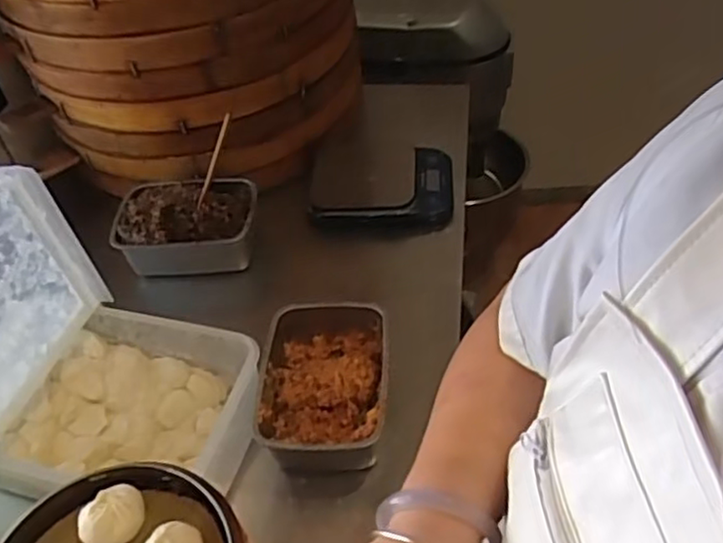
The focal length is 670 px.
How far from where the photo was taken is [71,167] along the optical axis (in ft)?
3.318

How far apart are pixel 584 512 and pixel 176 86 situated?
2.503ft

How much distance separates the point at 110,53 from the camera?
85.0 centimetres

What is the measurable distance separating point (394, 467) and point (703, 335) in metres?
0.476

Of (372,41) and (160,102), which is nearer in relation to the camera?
(160,102)

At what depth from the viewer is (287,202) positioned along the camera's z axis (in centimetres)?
105.2

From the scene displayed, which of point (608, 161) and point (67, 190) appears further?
point (608, 161)

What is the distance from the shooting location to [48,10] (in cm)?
83.5

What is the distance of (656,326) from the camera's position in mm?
278

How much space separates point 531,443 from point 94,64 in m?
0.769

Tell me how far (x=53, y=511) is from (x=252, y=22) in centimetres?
61.4

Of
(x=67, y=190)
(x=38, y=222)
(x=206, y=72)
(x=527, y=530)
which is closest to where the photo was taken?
(x=527, y=530)

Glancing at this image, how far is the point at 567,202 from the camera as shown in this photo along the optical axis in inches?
78.22

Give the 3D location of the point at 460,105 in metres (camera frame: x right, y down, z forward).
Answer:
(0.169, -0.281, 1.139)

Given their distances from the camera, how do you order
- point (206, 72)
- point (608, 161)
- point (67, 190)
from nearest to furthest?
point (206, 72), point (67, 190), point (608, 161)

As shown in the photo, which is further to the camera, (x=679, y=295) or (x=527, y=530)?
(x=527, y=530)

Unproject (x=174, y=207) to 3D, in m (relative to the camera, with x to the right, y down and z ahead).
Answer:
(-0.253, -0.086, 0.910)

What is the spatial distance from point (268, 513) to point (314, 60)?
593 millimetres

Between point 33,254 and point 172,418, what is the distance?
0.729ft

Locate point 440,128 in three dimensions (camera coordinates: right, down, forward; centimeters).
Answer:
(13.0, -23.3, 109.7)

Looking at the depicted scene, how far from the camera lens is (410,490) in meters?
0.375

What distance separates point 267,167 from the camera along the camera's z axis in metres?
1.008

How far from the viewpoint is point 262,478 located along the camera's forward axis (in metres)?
0.712
